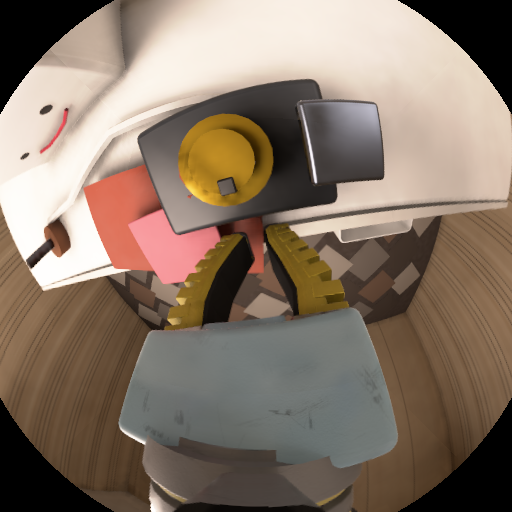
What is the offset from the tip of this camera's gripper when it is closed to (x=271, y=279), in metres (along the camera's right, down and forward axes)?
(0.111, 0.178, 1.122)

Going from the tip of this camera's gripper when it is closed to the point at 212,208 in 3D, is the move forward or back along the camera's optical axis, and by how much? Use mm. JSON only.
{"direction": "back", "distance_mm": 24}

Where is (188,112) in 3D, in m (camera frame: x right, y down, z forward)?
(-0.042, -0.089, 0.078)

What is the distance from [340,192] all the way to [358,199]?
2.3cm

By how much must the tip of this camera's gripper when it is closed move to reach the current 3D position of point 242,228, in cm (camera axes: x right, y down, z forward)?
(-1.3, -1.7, 1.5)

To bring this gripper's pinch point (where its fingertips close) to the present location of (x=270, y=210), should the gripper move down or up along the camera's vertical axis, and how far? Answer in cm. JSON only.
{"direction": "up", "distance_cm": 2.3}

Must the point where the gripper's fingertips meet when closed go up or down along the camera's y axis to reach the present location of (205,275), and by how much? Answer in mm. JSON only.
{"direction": "down", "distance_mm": 19}

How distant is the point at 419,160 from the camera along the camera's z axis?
0.116 m

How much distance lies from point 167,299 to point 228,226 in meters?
1.615

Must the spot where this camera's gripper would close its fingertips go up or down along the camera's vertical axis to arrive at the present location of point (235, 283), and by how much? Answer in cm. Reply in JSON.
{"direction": "down", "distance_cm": 2.7}

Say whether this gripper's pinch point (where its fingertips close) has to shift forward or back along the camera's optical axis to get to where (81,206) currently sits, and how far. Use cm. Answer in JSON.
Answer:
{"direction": "forward", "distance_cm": 2.4}

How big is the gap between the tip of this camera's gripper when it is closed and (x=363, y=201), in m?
0.123

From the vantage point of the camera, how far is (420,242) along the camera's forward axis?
3.287 feet

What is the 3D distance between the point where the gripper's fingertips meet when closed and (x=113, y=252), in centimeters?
19.0

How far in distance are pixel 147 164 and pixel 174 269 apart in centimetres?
10.6

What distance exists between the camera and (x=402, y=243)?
102.0 centimetres

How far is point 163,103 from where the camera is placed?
105 mm

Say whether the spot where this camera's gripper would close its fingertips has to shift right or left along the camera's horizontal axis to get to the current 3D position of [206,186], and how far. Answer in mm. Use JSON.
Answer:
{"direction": "left", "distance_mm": 25}

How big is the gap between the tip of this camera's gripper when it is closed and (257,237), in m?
0.021

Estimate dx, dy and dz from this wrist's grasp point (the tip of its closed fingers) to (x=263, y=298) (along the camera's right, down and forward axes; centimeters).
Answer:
(5.9, 34.9, 124.5)
